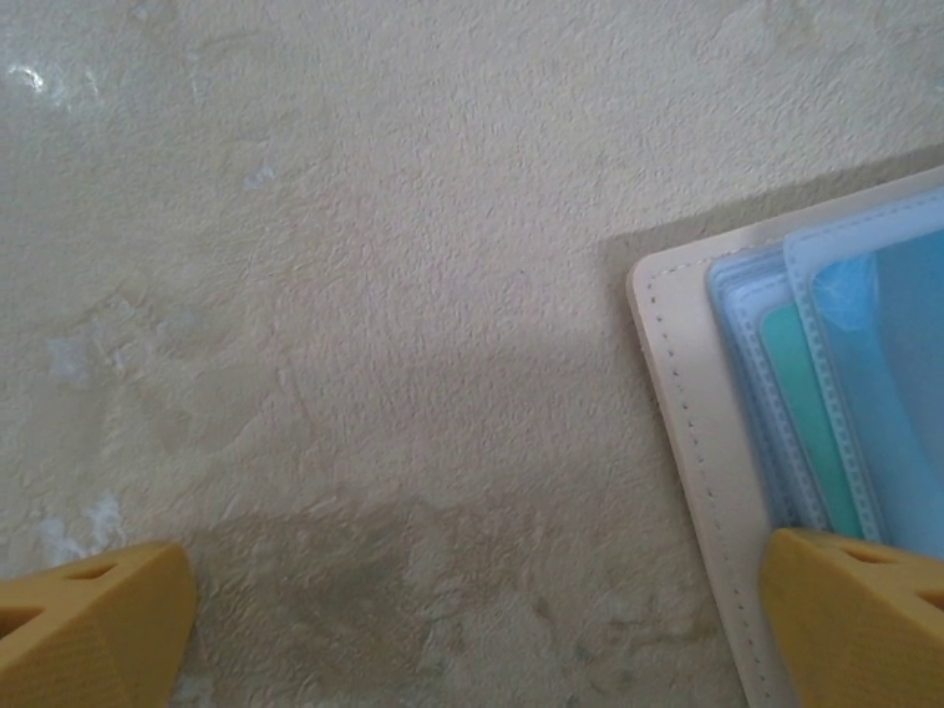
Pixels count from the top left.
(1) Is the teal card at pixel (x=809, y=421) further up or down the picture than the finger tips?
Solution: up
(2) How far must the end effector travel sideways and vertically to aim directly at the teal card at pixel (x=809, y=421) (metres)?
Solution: right 0.052 meters / up 0.024 meters
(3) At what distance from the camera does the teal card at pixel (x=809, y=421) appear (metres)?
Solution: roughly 0.088 meters
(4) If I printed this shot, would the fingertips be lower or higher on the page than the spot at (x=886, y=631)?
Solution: higher
